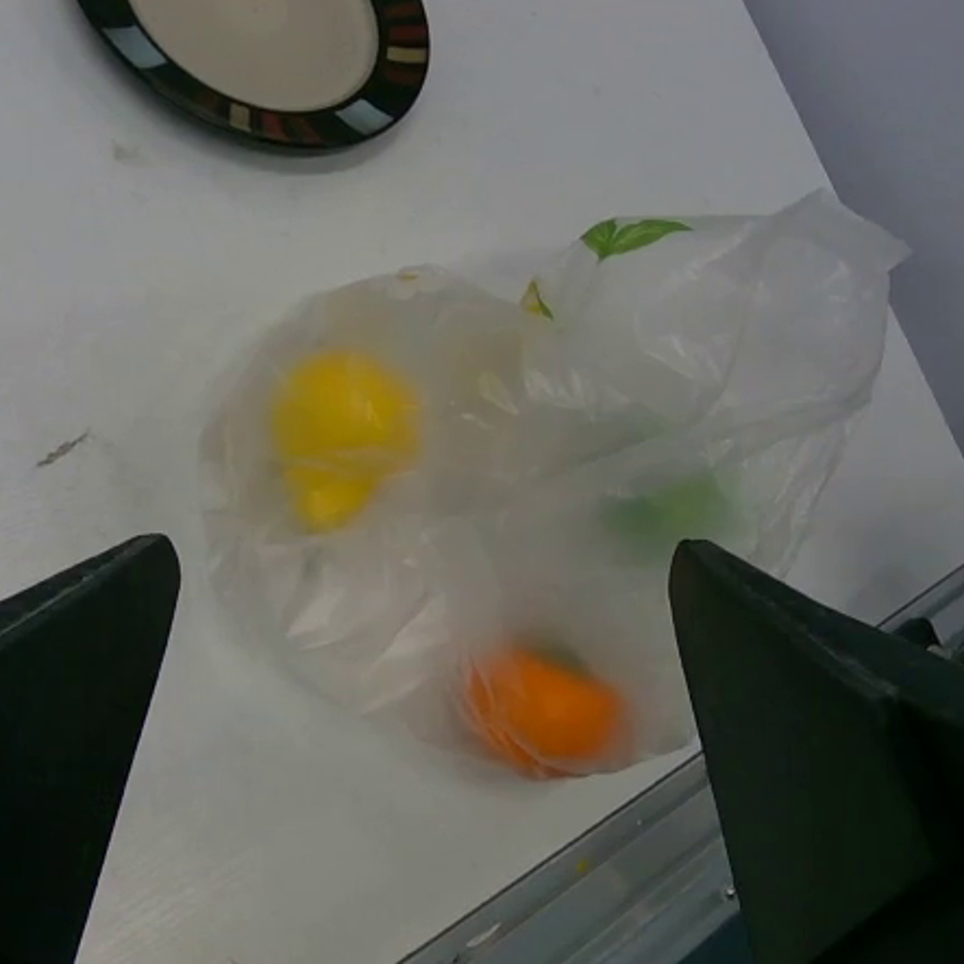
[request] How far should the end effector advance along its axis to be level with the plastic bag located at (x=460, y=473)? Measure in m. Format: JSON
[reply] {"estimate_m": 0.219}
